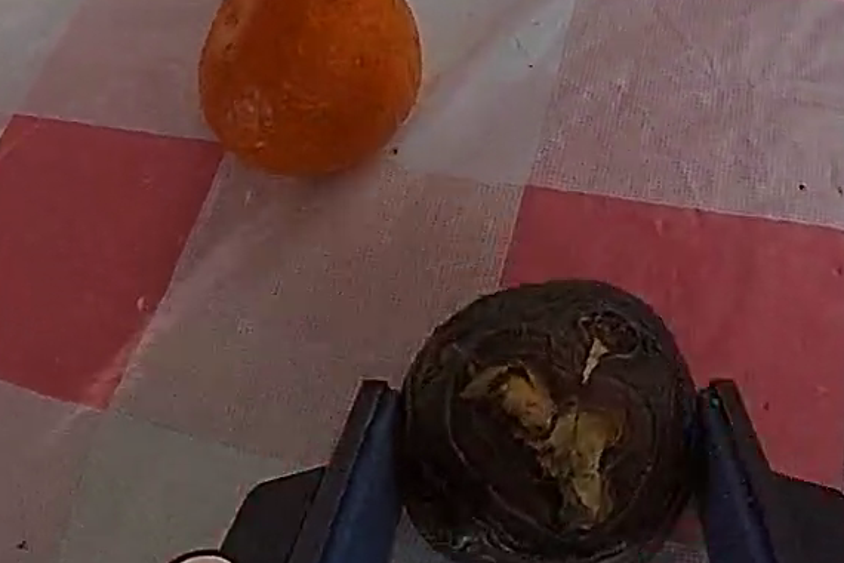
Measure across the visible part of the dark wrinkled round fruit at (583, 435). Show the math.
Real size ≈ 3.4 cm
Edges: (403, 435), (689, 435)
Size in pixels = 689 − 403 = 286 px
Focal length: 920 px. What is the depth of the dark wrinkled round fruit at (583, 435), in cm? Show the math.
Distance = focal length × real size ÷ size in pixels = 920 × 3.4 ÷ 286 = 10.9 cm
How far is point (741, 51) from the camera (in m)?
0.172
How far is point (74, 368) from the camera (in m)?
0.140
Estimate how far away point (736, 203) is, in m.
0.153
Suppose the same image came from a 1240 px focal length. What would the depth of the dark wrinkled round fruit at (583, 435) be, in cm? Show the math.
Distance = focal length × real size ÷ size in pixels = 1240 × 3.4 ÷ 286 = 14.7 cm
